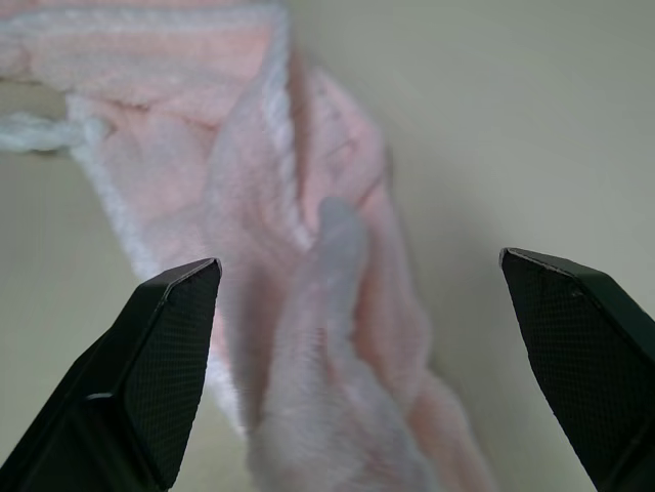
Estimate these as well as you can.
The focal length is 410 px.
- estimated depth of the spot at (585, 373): 0.07 metres.
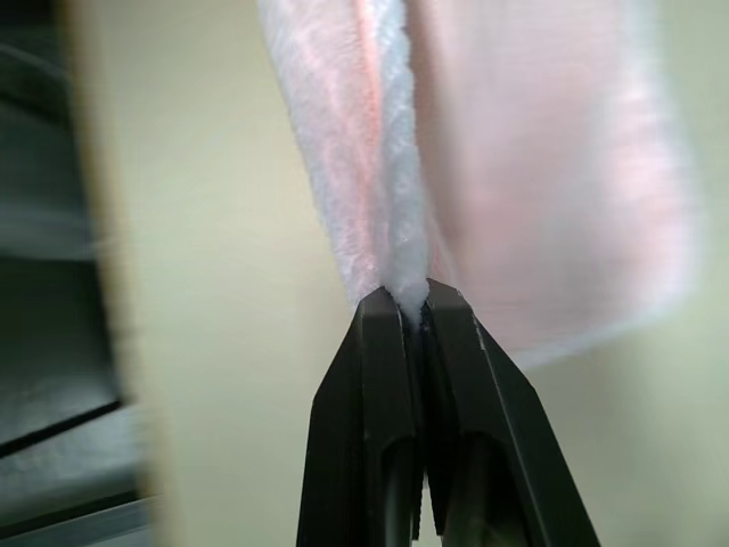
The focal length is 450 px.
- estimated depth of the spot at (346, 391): 0.07 metres.
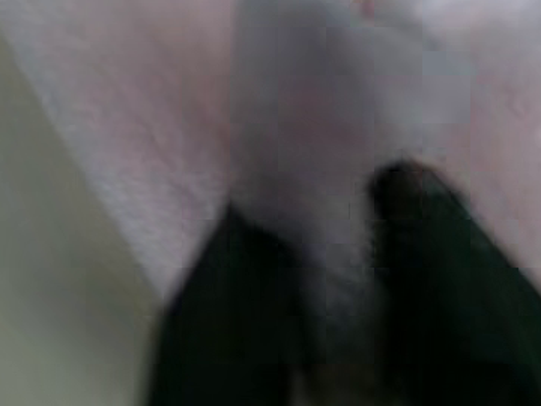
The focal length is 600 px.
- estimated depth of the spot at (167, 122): 0.12 metres.
